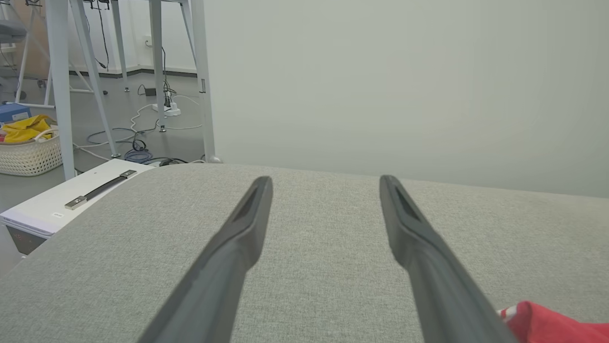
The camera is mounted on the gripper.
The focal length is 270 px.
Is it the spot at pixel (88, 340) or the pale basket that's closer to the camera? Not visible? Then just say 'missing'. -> Looks like the spot at pixel (88, 340).
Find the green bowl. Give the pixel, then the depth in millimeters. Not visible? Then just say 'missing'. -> missing
